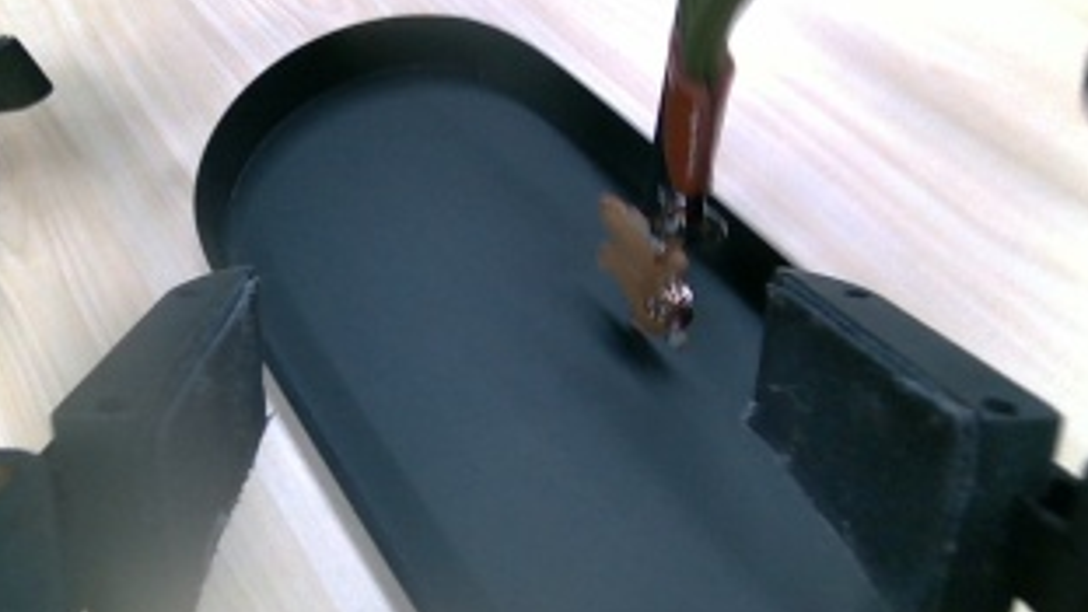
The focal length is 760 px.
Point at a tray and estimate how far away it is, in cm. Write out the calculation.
Pixel: (617, 557)
Opposite edges: (359, 512), (773, 264)
Apparent size = √((773 - 359)² + (512 - 264)²) = 483 px
Real size ≈ 15.8 cm
Depth = focal length · real size / apparent size = 760 · 15.8 / 483 = 24.9 cm
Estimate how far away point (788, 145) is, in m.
0.31
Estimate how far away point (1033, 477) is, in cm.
6.3
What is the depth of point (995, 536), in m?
0.06
